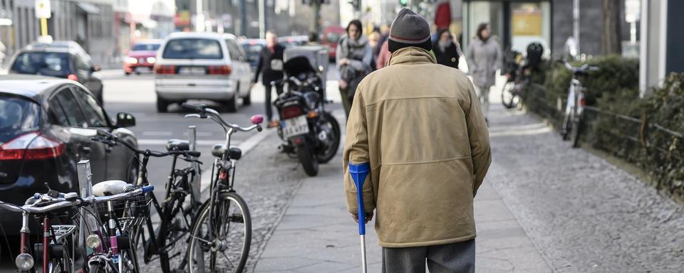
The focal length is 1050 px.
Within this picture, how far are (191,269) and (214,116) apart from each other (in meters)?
0.95

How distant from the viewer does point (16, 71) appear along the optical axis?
19.2m

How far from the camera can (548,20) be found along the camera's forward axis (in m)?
35.6

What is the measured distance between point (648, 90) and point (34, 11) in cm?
5207

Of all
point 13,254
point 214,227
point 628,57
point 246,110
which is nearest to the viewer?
point 214,227

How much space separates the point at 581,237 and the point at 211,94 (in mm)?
13939

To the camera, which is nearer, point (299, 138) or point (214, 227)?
point (214, 227)

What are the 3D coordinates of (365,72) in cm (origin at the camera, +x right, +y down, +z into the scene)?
(31, -85, 1409)

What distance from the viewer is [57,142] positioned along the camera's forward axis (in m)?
7.14

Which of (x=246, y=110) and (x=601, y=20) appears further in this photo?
(x=246, y=110)

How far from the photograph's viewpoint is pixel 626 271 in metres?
6.46

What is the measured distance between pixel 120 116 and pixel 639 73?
28.8 ft

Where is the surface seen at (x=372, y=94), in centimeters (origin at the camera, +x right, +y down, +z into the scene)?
(12, -17, 422)

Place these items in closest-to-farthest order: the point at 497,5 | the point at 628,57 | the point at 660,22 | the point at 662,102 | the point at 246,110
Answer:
the point at 662,102 < the point at 660,22 < the point at 628,57 < the point at 246,110 < the point at 497,5

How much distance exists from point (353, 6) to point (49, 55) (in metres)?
16.1

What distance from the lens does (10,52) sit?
171 ft

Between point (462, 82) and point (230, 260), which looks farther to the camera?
point (230, 260)

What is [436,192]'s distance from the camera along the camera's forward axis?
4168 mm

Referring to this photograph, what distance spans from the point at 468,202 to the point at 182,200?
2.61 m

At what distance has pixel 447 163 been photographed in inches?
164

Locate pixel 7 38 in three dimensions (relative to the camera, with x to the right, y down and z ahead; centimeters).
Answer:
(-1640, -480, 5166)

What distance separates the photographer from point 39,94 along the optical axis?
736 centimetres

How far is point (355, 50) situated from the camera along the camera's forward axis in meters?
14.3
